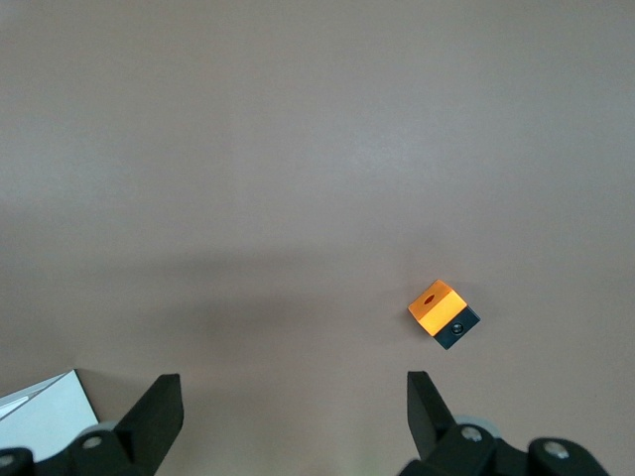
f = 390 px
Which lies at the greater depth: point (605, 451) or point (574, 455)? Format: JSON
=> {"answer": "point (605, 451)"}
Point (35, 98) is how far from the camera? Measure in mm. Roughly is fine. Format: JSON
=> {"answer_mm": 605}
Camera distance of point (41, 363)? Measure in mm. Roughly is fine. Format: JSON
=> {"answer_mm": 664}
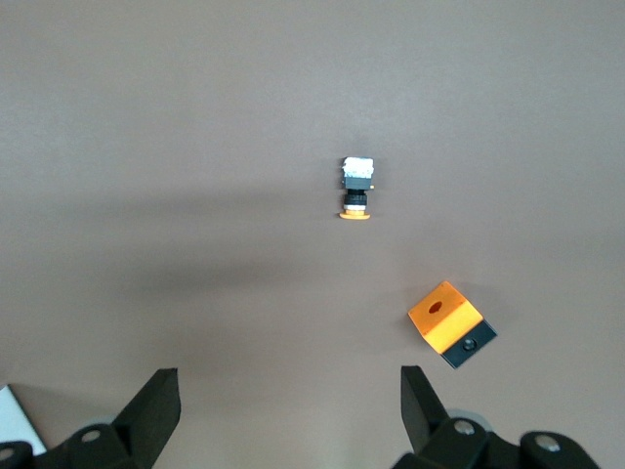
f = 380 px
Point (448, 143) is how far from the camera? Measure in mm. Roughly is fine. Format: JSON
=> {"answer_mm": 480}
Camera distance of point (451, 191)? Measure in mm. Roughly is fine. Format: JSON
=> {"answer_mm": 495}
